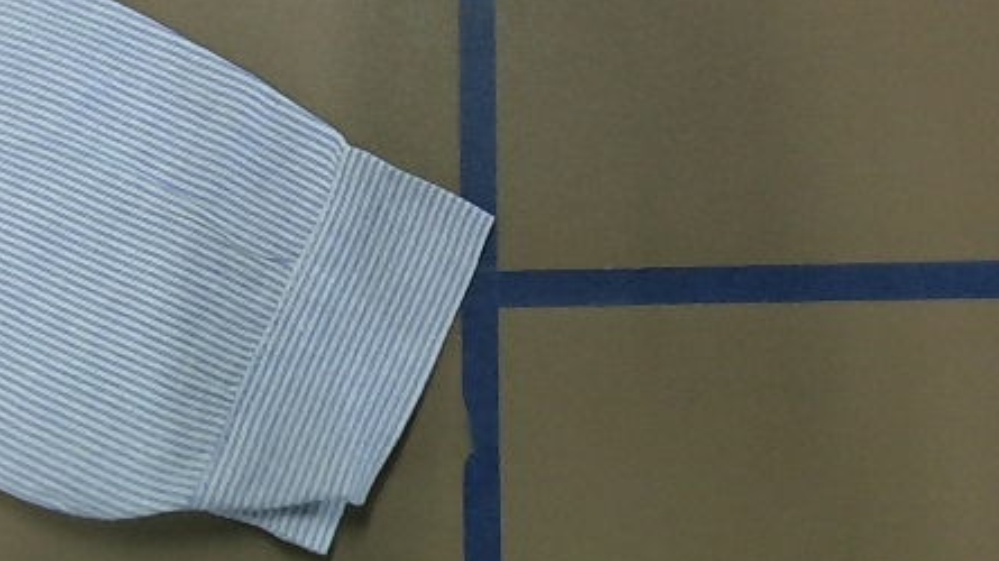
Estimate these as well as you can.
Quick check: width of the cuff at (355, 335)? 4.4 centimeters
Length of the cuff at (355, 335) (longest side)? 10.1 centimeters
